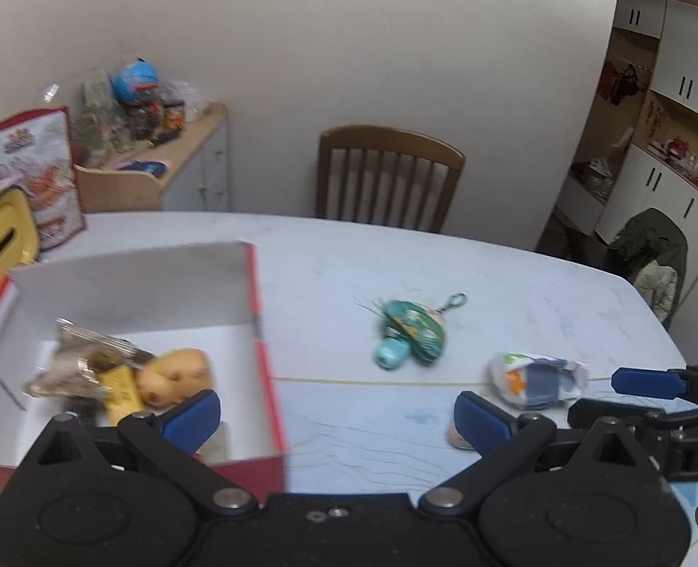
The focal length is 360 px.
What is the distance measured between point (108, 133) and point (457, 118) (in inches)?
39.96

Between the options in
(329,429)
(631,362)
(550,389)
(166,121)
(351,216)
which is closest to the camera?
(329,429)

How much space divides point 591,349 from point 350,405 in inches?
14.77

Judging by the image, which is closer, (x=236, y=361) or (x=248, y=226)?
(x=236, y=361)

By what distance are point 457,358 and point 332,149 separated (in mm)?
782

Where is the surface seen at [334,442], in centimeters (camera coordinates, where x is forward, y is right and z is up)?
(29.6, -1.2, -13.9)

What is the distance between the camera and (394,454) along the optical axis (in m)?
0.29

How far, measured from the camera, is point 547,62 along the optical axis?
0.91 metres

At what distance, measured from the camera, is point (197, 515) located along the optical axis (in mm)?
51

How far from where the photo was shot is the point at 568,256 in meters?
1.51

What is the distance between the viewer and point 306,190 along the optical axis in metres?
1.20

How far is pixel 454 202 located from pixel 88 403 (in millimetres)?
1261

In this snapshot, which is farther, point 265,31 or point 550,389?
point 265,31

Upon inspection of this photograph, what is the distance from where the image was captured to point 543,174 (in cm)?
119.9

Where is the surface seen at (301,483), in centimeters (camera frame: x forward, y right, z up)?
(26.0, -3.8, -16.3)

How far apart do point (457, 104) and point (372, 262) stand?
2.707 feet

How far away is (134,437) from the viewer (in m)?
0.07

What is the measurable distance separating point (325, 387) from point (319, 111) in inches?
37.10

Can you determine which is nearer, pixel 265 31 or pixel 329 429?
pixel 329 429

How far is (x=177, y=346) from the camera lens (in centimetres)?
34.3

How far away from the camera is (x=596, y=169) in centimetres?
226.1

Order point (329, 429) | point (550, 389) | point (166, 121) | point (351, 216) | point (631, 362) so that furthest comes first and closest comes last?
point (351, 216) > point (166, 121) > point (631, 362) > point (550, 389) > point (329, 429)

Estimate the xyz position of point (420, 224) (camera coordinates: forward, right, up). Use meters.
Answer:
(1.178, 0.237, 0.200)
